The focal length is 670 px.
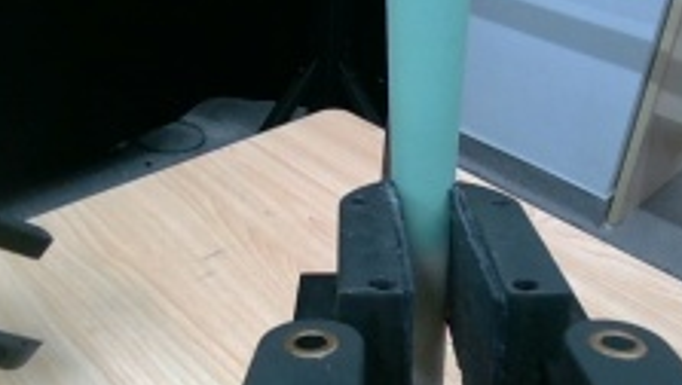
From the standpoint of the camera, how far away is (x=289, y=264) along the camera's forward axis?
0.571 m

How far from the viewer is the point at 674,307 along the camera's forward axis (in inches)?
21.30

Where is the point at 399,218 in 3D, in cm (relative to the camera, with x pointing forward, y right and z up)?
(9.3, 0.8, -0.4)

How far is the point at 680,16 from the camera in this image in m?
1.421

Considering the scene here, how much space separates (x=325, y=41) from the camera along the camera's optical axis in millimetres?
1795

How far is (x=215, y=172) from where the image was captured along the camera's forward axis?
0.690 m

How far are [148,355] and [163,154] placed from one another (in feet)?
4.573

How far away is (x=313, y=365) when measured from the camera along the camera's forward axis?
0.066m

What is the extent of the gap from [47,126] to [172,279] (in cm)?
117.4

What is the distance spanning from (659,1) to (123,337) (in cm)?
135.9

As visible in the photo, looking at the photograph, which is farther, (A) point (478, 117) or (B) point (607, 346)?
(A) point (478, 117)

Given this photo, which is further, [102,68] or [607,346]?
[102,68]

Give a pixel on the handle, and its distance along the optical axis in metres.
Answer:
[432,29], 0.083 metres

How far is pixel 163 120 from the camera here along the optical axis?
1794 millimetres

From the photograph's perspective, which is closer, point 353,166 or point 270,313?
point 270,313

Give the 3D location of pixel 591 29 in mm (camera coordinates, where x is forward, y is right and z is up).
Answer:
(1546, 592, 386)

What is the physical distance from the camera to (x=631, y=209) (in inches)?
69.11

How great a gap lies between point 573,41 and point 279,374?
1.673 metres
